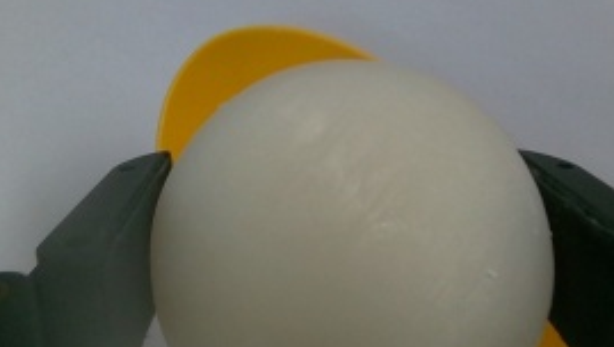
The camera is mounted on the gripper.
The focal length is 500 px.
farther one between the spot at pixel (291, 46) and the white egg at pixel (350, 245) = the spot at pixel (291, 46)
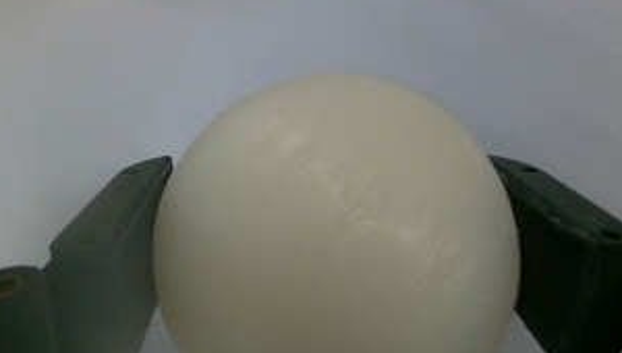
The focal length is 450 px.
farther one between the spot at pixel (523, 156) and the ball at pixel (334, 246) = the spot at pixel (523, 156)
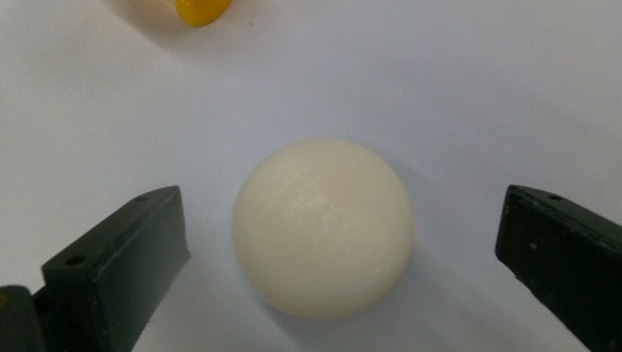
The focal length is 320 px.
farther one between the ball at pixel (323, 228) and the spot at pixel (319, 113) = the spot at pixel (319, 113)
